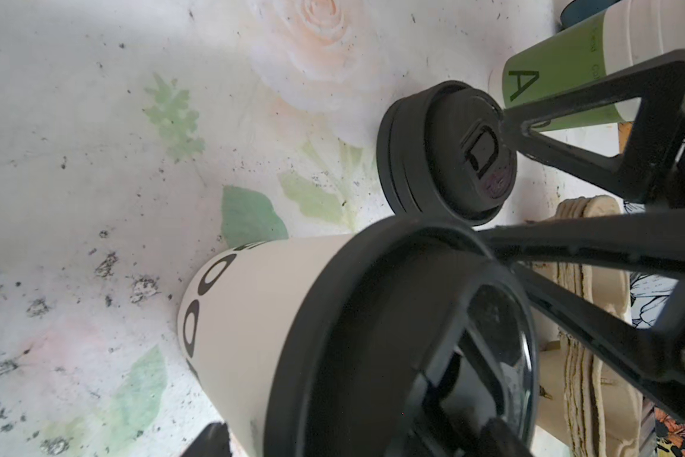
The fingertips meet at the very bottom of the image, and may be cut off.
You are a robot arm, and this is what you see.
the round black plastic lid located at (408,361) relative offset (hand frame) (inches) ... 0.4 right / 1.1 up / 0.0 back
